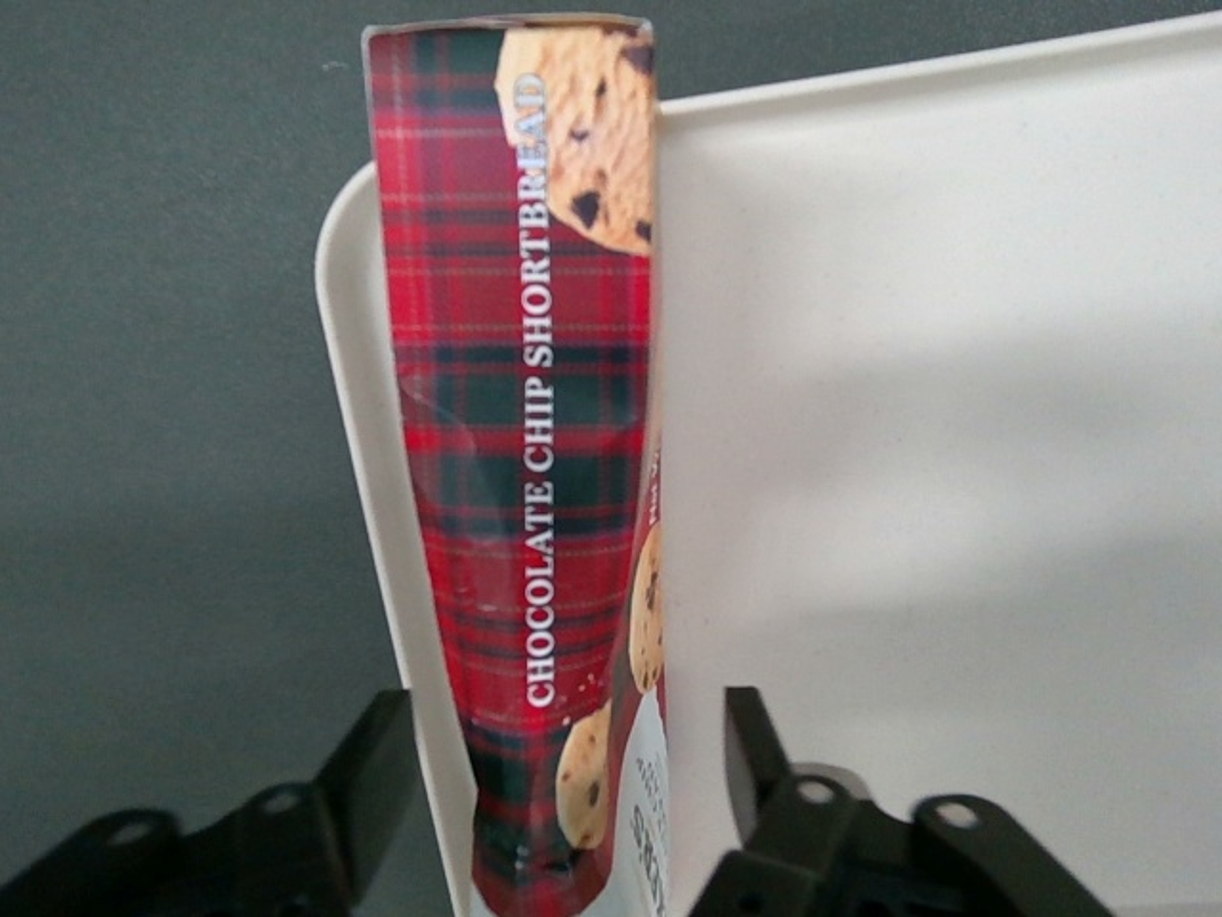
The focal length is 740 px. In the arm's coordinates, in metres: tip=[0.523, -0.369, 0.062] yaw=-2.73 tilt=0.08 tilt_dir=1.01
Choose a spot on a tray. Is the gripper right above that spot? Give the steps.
Tray: at (944, 268)
Where the gripper would land: (561, 705)
Error right in the image ≈ 0.094 m
Error up in the image ≈ 0.094 m
Image right, in the arm's axes = (cos(yaw), sin(yaw)) = (cos(-2.73), sin(-2.73)) = (-0.916, -0.400)
Image up, in the arm's axes = (-sin(yaw), cos(yaw)) = (0.400, -0.916)
Move = error right × image right + error up × image up = 0.094 × (-0.916, -0.400) + 0.094 × (0.400, -0.916) = (-0.049, -0.124) m
New position = tip + move = (0.523, -0.369) + (-0.049, -0.124) = (0.474, -0.493) m
Distance to move = √((-0.049)² + (-0.124)²) = 0.133 m
Lined up (within 0.02 m)? 0.133 ≥ 0.02, so no
